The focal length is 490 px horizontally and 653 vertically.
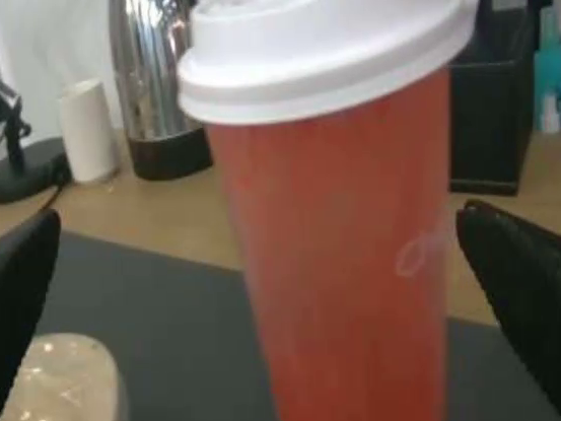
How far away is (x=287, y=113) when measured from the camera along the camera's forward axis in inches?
4.75

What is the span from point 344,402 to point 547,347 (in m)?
0.077

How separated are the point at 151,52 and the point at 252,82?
490mm

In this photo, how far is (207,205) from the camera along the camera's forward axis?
0.544 m

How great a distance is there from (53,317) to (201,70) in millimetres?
351

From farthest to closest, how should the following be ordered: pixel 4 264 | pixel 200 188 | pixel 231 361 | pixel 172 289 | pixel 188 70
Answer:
pixel 200 188 > pixel 172 289 > pixel 231 361 > pixel 188 70 > pixel 4 264

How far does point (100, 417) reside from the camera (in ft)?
0.718

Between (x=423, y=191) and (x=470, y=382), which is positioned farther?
(x=470, y=382)

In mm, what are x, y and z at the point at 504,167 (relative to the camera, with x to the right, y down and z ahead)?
(186, -28, 438)

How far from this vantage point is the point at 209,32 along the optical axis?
0.455ft

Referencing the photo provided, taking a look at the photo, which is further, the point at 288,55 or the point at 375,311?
the point at 375,311

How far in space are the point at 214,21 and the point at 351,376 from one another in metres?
0.092

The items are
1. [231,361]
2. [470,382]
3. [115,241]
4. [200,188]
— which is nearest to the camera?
[470,382]

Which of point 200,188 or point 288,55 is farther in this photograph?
point 200,188

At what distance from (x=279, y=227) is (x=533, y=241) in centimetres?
6.2

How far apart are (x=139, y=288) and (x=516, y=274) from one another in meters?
0.372

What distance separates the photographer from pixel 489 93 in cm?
41.8

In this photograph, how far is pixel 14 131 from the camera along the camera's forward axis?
704 millimetres

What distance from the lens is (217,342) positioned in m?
0.361

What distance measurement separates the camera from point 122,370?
35.5 centimetres

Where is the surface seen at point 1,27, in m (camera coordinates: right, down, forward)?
(-0.612, -0.300, 0.993)

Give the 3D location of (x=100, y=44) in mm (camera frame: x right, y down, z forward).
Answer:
(-324, -225, 842)

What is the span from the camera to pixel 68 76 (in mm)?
927
